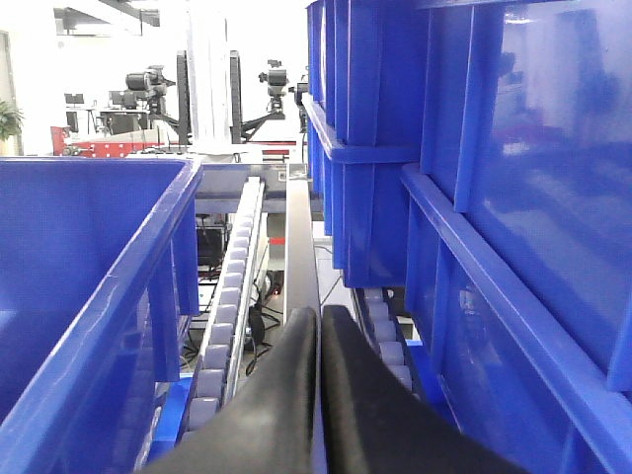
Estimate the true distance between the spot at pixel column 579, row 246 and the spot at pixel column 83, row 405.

0.233 m.

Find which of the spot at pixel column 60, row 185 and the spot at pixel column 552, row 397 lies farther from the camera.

The spot at pixel column 60, row 185.

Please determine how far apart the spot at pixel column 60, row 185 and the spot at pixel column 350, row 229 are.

0.298 m.

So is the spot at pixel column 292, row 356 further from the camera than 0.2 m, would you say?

No.

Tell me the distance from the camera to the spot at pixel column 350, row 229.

0.544 m.

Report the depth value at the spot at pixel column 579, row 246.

0.237 m.

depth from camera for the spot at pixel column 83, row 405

0.202 m.

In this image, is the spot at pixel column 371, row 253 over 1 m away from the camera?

No.

